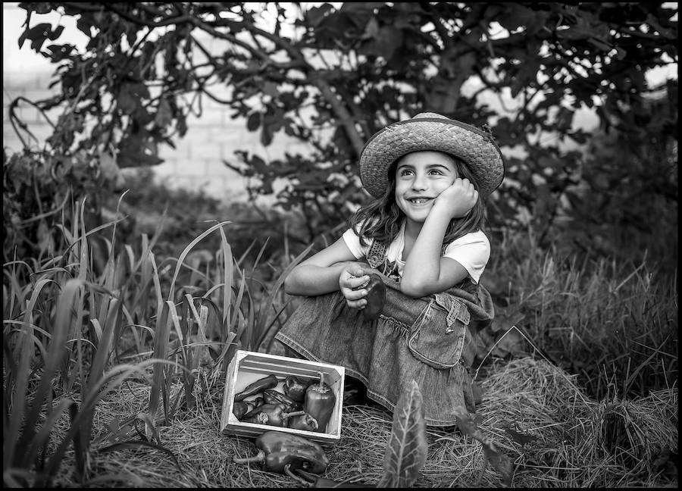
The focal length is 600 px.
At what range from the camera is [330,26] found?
2.48 meters

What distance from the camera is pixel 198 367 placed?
180cm

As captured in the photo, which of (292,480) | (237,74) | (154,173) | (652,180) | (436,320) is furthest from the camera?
(154,173)

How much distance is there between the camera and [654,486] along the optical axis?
1.50 m

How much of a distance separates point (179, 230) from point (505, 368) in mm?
2680

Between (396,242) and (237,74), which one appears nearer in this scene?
(396,242)

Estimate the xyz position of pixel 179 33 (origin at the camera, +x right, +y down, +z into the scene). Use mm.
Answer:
(-762, -998, 2809)

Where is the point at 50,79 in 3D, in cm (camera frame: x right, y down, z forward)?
(-243, -139, 499)

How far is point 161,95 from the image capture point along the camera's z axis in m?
2.80

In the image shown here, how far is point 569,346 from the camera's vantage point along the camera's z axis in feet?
7.59

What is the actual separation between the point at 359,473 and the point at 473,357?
603 mm

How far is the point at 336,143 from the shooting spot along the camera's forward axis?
9.98ft

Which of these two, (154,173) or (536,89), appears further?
(154,173)

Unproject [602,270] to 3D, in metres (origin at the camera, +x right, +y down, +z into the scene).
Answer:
(1.24, 0.12, 2.81)

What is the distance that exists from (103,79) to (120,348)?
1.26 metres

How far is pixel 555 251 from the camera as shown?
2914mm

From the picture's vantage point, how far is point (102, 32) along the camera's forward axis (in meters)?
2.62

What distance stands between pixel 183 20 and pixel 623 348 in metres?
2.23

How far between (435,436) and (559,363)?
2.30 ft

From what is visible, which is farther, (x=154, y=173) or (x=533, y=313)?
(x=154, y=173)

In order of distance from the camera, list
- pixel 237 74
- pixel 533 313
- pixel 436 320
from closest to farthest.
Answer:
pixel 436 320, pixel 533 313, pixel 237 74

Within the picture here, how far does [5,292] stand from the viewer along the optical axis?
2.26 meters

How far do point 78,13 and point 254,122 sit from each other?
963 mm
